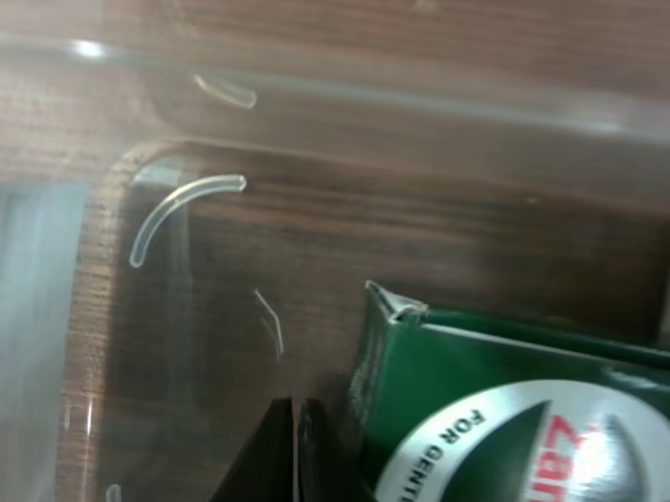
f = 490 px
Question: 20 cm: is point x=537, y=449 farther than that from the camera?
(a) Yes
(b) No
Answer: b

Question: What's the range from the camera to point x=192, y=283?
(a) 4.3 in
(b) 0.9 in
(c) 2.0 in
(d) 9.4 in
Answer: a

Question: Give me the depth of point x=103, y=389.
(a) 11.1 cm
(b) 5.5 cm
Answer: a

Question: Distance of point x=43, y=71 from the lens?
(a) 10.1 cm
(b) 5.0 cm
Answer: a

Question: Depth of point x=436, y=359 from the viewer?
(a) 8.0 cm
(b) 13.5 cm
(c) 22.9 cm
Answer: a

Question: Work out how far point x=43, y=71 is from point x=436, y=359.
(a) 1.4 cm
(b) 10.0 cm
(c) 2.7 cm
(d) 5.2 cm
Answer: b

